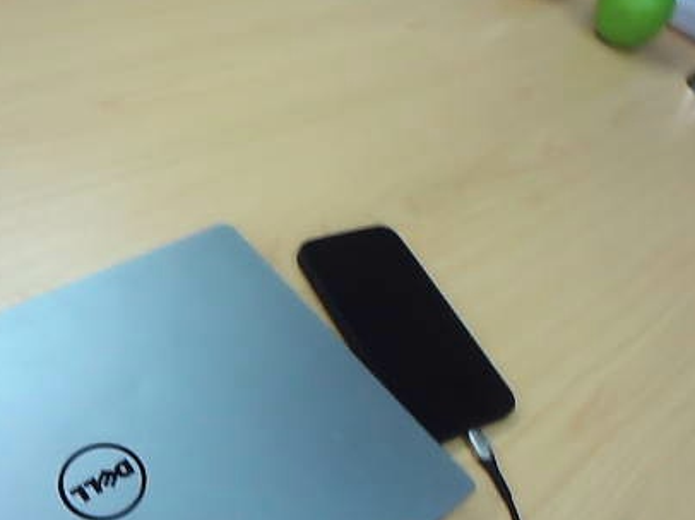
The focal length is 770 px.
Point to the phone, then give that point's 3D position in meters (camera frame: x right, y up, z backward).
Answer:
(406, 330), at (0.037, -0.045, -0.493)

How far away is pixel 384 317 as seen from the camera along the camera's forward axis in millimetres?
496

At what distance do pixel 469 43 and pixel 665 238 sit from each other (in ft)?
0.925

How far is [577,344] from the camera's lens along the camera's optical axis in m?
0.548

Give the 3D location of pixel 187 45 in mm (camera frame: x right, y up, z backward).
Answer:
(-135, 181, -659)

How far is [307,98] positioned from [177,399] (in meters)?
0.337

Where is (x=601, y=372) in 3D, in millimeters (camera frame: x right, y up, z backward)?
(172, -77, -537)

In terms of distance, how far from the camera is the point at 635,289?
0.610 metres

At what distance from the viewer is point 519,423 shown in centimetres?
48.5

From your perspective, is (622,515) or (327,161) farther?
(327,161)

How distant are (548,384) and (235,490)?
0.235 m

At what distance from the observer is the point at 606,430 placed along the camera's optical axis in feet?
1.647

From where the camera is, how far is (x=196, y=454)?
383mm

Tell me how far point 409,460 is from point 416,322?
109 mm

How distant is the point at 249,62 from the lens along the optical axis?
0.670 meters

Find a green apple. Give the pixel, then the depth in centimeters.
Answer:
[637,7], 85.0 centimeters

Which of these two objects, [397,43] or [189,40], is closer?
[189,40]

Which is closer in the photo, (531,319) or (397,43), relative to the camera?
(531,319)

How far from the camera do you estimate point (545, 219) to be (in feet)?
2.094
